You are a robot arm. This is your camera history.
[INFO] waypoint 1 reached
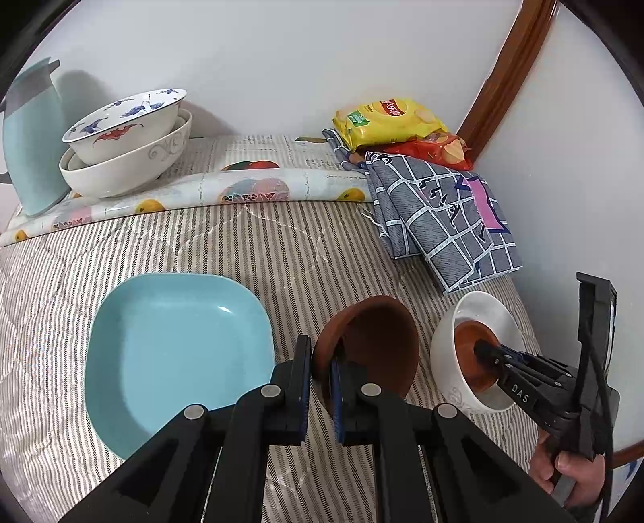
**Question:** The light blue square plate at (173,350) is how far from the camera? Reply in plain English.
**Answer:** The depth at the light blue square plate at (173,350) is 160mm.

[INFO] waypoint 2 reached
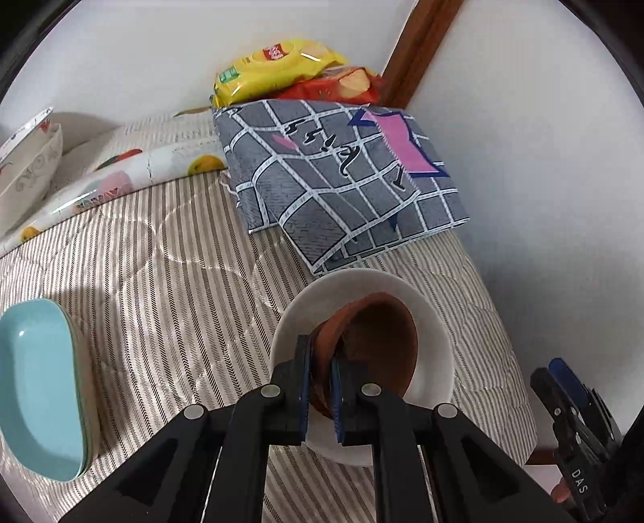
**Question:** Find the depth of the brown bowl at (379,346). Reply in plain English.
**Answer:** Looking through the camera, the brown bowl at (379,346) is about 132mm away.

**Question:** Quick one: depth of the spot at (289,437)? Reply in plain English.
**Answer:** The distance from the camera to the spot at (289,437) is 63mm.

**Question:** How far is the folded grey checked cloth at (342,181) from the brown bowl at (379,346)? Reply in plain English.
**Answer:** The real-world distance between the folded grey checked cloth at (342,181) and the brown bowl at (379,346) is approximately 156mm.

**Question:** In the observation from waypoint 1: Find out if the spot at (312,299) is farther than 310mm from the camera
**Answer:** nope

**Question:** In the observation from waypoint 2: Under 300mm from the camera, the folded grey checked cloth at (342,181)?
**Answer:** yep

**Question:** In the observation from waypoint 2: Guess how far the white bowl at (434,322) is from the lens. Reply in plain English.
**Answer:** The depth of the white bowl at (434,322) is 158mm.

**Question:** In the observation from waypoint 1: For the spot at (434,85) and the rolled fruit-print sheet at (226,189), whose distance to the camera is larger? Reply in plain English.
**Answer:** Of the pair the spot at (434,85) and the rolled fruit-print sheet at (226,189), the one farther out is the spot at (434,85).

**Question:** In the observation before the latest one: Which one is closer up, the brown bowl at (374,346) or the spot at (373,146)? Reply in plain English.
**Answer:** Weighing the brown bowl at (374,346) against the spot at (373,146) for camera distance, the nearer is the brown bowl at (374,346).

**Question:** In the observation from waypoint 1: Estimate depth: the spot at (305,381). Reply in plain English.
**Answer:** The spot at (305,381) sits 82mm from the camera.

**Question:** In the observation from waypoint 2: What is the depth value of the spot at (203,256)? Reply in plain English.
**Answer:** The spot at (203,256) sits 194mm from the camera.

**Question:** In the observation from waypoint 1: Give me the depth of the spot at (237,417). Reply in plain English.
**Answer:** The depth of the spot at (237,417) is 61mm.

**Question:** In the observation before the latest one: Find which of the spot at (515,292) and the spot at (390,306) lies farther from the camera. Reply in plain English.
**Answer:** Between the spot at (515,292) and the spot at (390,306), the more distant from the lens is the spot at (515,292).

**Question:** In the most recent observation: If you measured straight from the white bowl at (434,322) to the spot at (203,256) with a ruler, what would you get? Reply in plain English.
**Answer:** A straight line from the white bowl at (434,322) to the spot at (203,256) would be 189mm long.

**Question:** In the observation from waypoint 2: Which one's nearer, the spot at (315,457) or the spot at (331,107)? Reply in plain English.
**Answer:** In the comparison between the spot at (315,457) and the spot at (331,107), the closer to the camera is the spot at (315,457).

